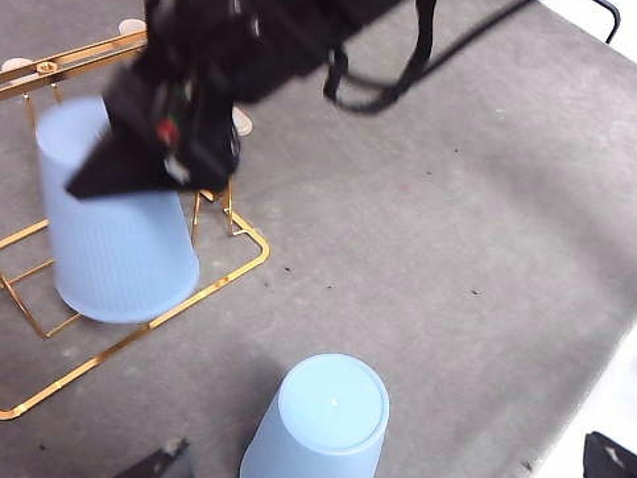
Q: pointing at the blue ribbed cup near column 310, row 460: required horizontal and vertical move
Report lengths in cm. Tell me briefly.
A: Shift it 4 centimetres left and 10 centimetres down.
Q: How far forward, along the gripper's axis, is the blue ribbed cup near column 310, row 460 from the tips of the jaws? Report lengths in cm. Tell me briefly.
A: 14 centimetres in the pointing direction.
